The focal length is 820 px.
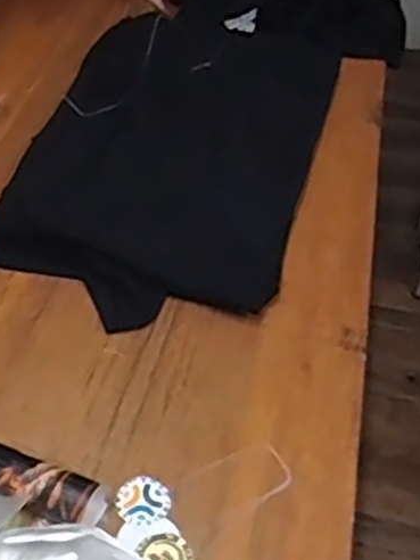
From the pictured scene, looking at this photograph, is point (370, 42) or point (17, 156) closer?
point (17, 156)

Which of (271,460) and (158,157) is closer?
(271,460)

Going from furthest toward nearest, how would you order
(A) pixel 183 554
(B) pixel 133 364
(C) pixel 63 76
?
(C) pixel 63 76 > (B) pixel 133 364 > (A) pixel 183 554

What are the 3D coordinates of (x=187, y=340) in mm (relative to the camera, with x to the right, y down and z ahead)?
(-28, 73, 979)

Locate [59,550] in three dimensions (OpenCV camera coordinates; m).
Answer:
(-0.144, 0.261, 0.770)

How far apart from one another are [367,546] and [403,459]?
241mm

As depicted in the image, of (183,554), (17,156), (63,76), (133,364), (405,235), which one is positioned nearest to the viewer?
(183,554)

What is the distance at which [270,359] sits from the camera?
97.9 centimetres

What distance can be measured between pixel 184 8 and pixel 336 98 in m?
0.289

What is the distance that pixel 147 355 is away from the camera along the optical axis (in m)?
0.959

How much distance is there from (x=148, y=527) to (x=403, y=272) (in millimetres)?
1433

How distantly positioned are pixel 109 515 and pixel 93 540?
0.054m

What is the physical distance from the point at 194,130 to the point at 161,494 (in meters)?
0.572

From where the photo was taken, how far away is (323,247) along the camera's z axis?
3.610ft

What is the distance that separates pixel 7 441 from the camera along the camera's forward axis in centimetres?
86.2

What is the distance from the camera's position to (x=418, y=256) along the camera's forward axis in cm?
211.4

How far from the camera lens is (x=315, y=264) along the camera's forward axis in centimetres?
108.0

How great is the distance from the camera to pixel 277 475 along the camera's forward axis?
34.41 inches

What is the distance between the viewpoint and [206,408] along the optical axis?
928 millimetres

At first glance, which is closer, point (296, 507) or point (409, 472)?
point (296, 507)

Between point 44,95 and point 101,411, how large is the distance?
601 millimetres

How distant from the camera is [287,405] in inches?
37.07

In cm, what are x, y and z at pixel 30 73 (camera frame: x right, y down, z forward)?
(-29.1, -33.4, 131.3)
